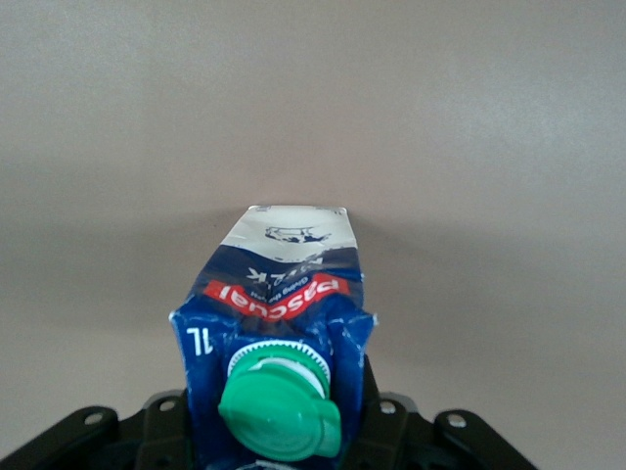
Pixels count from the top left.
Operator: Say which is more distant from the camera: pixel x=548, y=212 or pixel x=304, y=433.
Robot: pixel x=548, y=212
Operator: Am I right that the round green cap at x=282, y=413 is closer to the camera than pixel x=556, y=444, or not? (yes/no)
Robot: Yes.
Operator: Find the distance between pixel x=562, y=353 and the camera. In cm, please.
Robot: 33.4
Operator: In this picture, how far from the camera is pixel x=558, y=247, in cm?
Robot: 30.7
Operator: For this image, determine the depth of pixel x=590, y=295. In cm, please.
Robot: 32.0
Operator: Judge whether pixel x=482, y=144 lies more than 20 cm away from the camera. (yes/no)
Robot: Yes.
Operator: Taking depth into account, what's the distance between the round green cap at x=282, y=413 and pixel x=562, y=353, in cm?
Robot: 32.4
